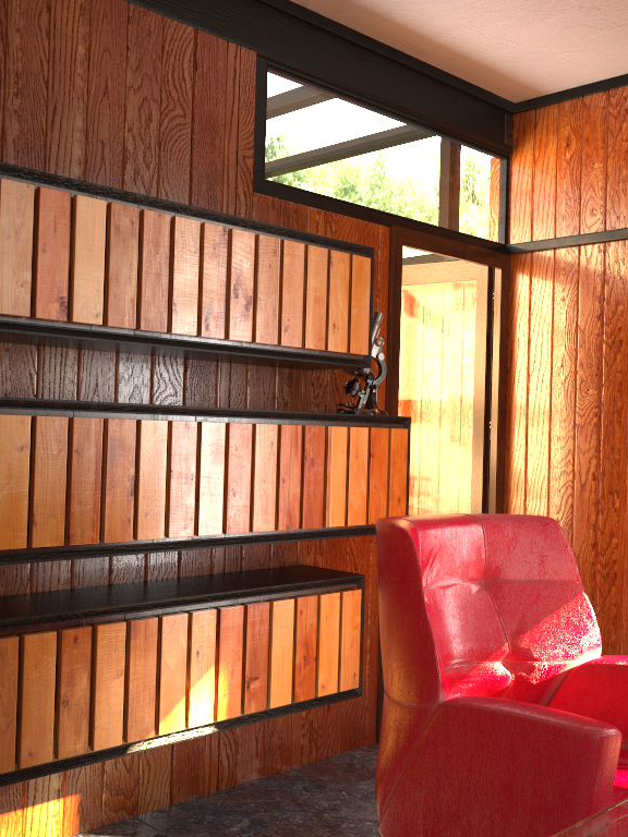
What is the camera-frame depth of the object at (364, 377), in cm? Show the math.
Edges: (376, 312), (371, 414)
Physical span across the line of sight ≈ 34.3 cm
Span in pixels = √((376 − 371)² + (414 − 312)²) = 102 px
Focal length ≈ 970 px
Depth = focal length × physical span ÷ span in pixels = 970 × 34.3 ÷ 102 = 326.2 cm
